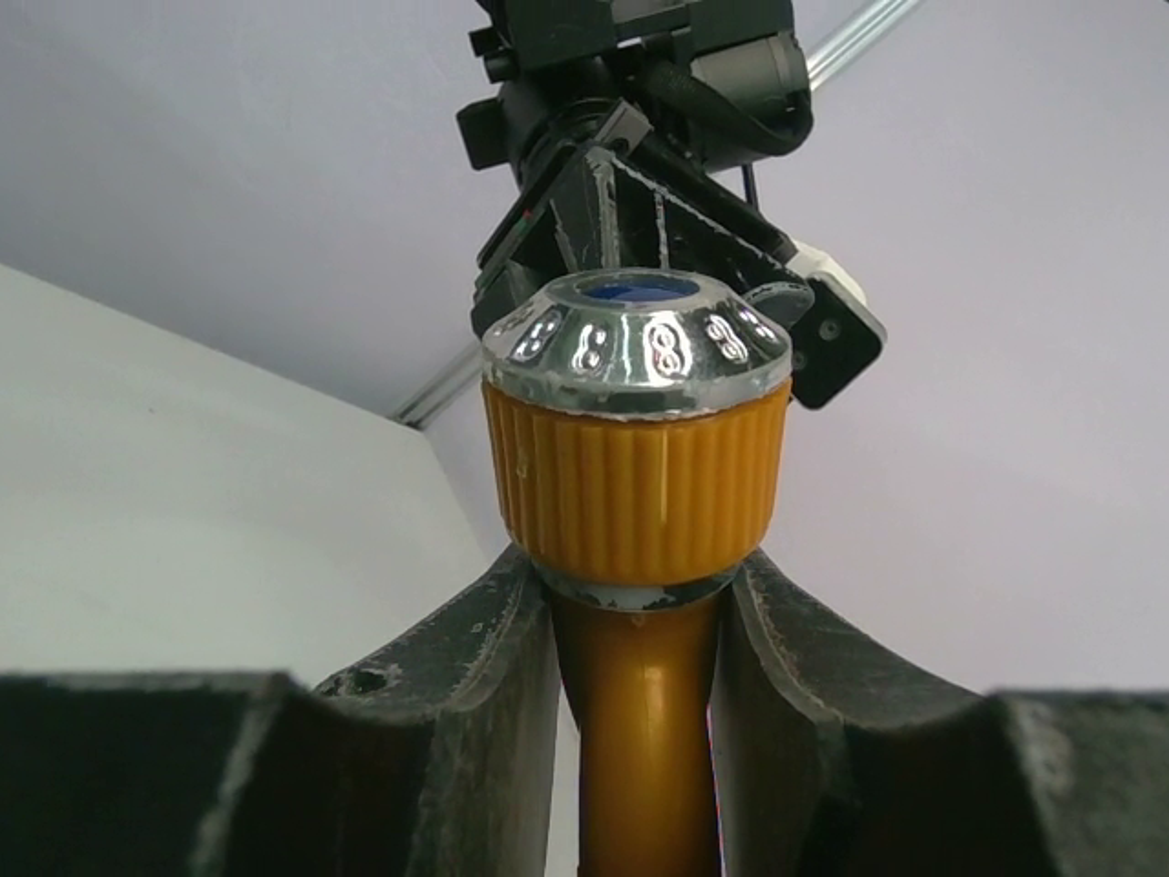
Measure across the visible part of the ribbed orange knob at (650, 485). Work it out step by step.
Actual size ≈ 3.5 cm
Edge pixels: (499, 485), (775, 485)
Apparent size = 775 − 499 = 276 px
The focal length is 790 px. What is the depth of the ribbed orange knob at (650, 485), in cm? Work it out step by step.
Depth = focal length × actual size ÷ apparent size = 790 × 3.5 ÷ 276 = 10.0 cm
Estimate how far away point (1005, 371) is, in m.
0.759
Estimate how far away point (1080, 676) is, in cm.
67.2
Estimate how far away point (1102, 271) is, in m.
0.744
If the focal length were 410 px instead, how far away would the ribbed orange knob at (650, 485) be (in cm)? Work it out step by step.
Depth = focal length × actual size ÷ apparent size = 410 × 3.5 ÷ 276 = 5.2 cm
